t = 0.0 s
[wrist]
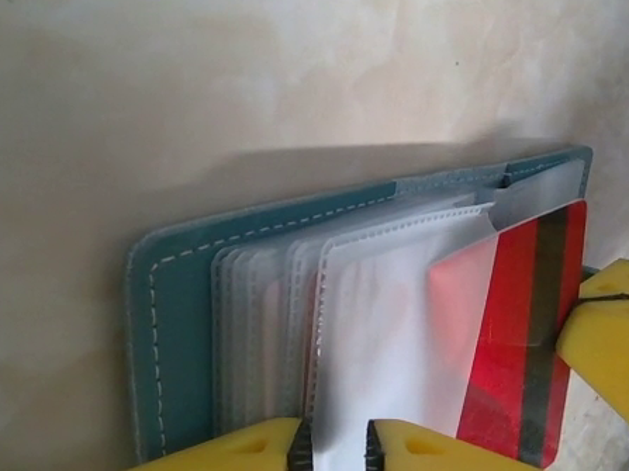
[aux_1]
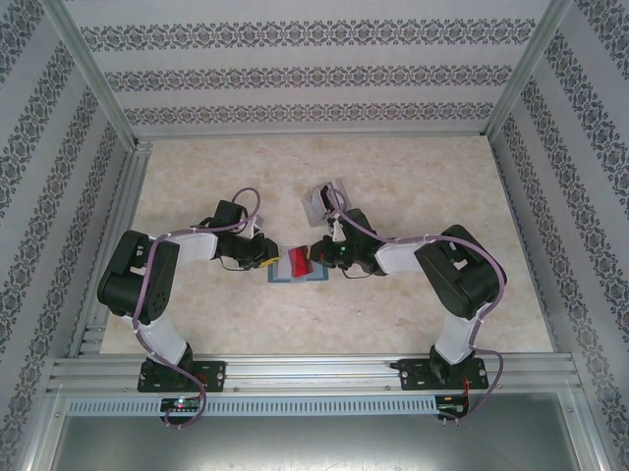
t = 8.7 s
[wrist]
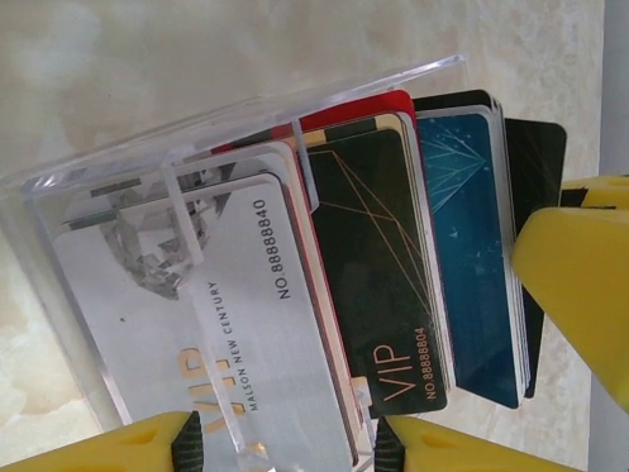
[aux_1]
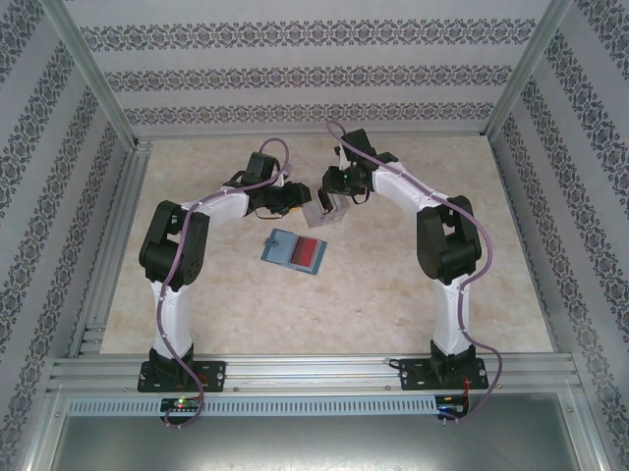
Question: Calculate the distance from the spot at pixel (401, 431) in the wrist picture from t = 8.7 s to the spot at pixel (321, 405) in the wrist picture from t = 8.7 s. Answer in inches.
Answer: 2.1

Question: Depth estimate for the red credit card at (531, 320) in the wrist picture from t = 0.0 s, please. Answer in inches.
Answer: 5.4

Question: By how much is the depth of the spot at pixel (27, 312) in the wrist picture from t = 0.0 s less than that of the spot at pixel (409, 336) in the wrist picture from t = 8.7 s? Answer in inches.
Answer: 2.8

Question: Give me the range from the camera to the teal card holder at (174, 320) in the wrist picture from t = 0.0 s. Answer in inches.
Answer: 3.3

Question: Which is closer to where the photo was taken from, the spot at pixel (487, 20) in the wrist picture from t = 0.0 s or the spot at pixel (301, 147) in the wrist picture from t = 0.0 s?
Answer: spot at pixel (301, 147) in the wrist picture from t = 0.0 s

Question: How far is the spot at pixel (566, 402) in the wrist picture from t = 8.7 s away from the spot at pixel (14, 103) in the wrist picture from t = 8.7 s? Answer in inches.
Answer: 22.2

